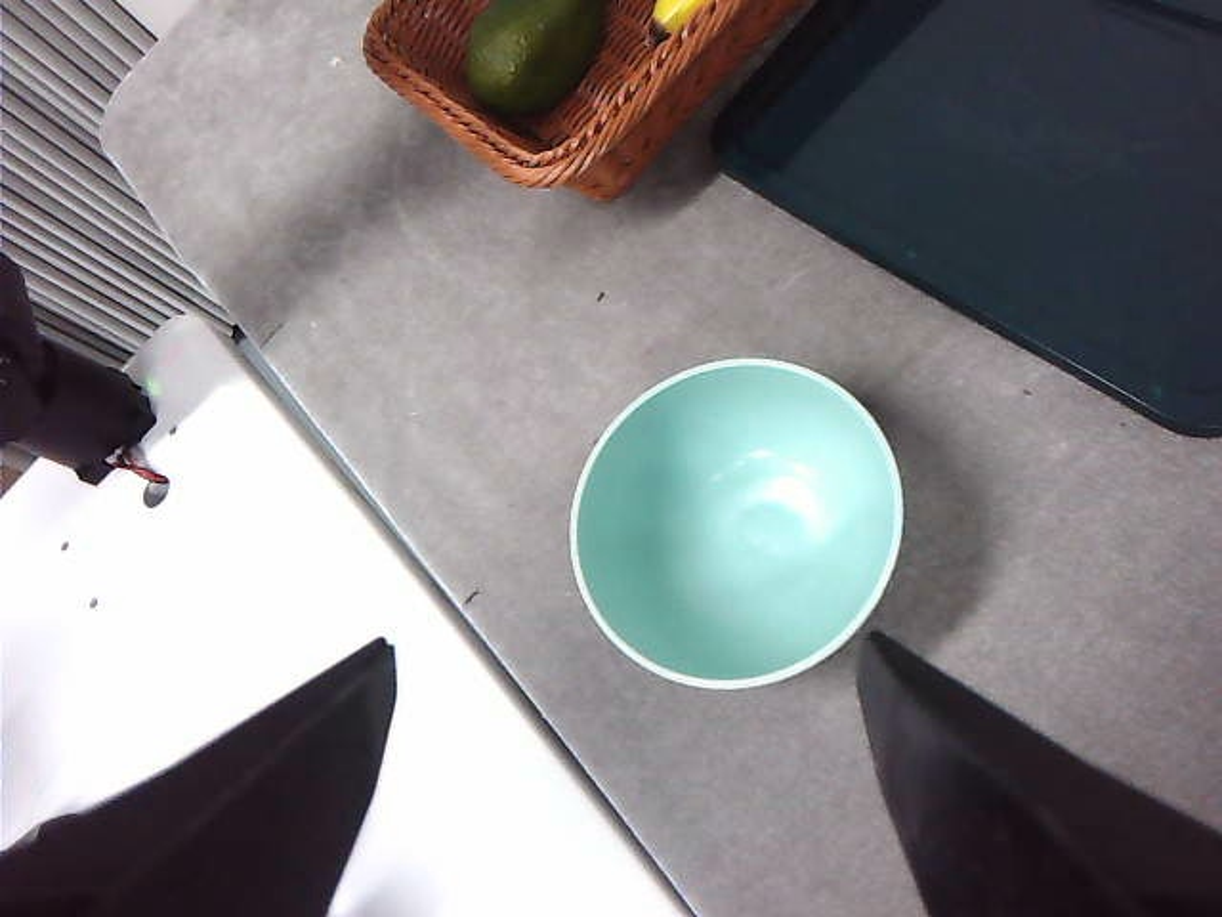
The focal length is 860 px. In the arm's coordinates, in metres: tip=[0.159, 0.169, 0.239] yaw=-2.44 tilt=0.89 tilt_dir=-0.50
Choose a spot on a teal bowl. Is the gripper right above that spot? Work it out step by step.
Teal bowl: pixel (739, 522)
Spot straight below the gripper: (876, 785)
Offset right in the picture ~ -0.042 m
Offset up in the picture ~ 0.102 m
Picture right, in the arm's axes = (cos(yaw), sin(yaw)) = (cos(-2.44), sin(-2.44)) = (-0.764, -0.645)
Picture up, in the arm's axes = (-sin(yaw), cos(yaw)) = (0.645, -0.764)
Move = offset right * picture right + offset up * picture up = -0.042 * (-0.764, -0.645) + 0.102 * (0.645, -0.764) = (0.098, -0.051) m
Target = tip + move = (0.159, 0.169) + (0.098, -0.051) = (0.257, 0.118) m
Distance to move = sqrt(0.098**2 + (-0.051)**2) = 0.110 m
Lined up (within 0.02 m)? 0.110 >= 0.02, so no
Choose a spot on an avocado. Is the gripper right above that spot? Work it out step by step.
Avocado: pixel (531, 46)
Spot straight below the gripper: (876, 785)
Offset right in the picture ~ -0.125 m
Offset up in the picture ~ 0.354 m
Picture right, in the arm's axes = (cos(yaw), sin(yaw)) = (cos(-2.44), sin(-2.44)) = (-0.764, -0.645)
Picture up, in the arm's axes = (-sin(yaw), cos(yaw)) = (0.645, -0.764)
Move = offset right * picture right + offset up * picture up = -0.125 * (-0.764, -0.645) + 0.354 * (0.645, -0.764) = (0.324, -0.190) m
Target = tip + move = (0.159, 0.169) + (0.324, -0.190) = (0.483, -0.021) m
Distance to move = sqrt(0.324**2 + (-0.190)**2) = 0.376 m
Lined up (within 0.02 m)? 0.376 >= 0.02, so no
